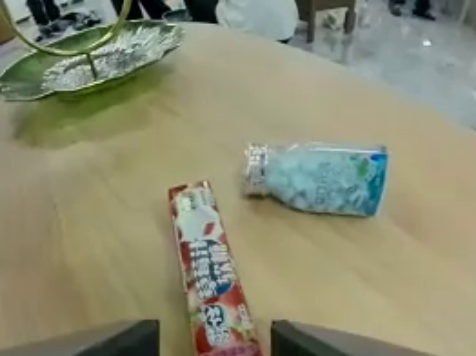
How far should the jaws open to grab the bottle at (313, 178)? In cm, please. 3.8 cm
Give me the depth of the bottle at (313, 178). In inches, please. 5.8 in
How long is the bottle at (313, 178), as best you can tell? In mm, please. 79 mm
